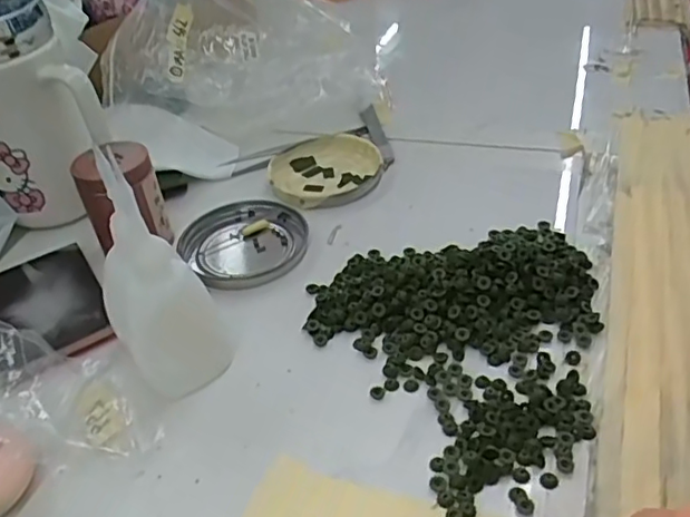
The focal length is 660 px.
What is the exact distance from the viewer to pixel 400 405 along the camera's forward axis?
31.0 centimetres

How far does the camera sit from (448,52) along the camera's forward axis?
1238 mm

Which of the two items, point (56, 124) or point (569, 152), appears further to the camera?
point (569, 152)

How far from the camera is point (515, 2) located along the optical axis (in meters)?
1.021

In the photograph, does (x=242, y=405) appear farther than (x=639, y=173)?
No

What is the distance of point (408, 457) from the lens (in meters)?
0.286

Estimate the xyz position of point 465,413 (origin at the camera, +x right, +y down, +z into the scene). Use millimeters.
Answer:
(54, 70, 299)

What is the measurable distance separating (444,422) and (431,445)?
1.3cm

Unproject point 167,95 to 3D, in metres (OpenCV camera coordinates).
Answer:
(-0.131, -0.121, 0.490)

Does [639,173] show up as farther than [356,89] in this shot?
No

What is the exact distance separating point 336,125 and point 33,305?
0.883 feet

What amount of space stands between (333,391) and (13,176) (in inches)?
10.11

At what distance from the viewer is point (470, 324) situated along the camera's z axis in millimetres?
336

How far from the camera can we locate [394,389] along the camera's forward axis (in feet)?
1.040

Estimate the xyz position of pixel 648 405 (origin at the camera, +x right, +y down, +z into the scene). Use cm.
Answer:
(13.3, 6.4, 29.0)

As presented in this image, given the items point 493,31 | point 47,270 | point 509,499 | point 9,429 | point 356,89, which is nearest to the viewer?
point 509,499

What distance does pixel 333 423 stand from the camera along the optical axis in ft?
1.004

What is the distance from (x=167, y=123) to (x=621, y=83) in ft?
1.205

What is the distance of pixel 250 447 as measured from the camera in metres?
0.298

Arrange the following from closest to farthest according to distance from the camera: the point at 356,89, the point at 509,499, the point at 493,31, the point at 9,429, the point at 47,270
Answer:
the point at 509,499
the point at 9,429
the point at 47,270
the point at 356,89
the point at 493,31

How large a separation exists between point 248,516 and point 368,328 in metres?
0.113

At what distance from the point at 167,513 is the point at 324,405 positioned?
83mm

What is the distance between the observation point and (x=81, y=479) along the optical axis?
29.4cm
